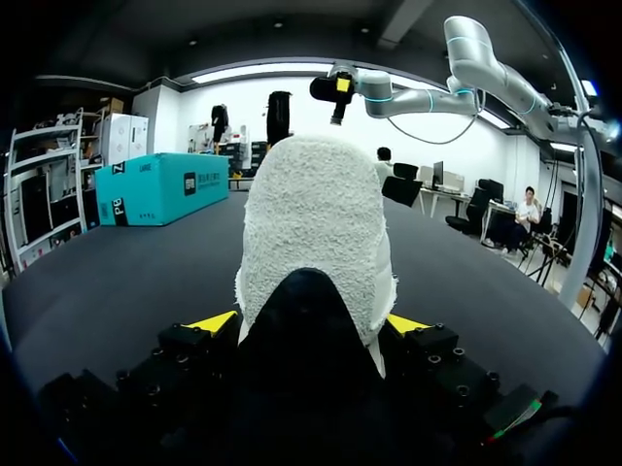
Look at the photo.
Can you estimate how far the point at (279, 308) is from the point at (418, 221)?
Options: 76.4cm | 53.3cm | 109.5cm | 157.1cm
53.3cm
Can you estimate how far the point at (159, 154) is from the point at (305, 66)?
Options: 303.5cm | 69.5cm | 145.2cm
303.5cm
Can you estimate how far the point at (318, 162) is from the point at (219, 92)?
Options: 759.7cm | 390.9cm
390.9cm
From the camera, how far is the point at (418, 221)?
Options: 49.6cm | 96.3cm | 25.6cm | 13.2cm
49.6cm
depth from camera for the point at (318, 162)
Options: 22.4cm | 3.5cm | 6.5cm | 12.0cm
6.5cm
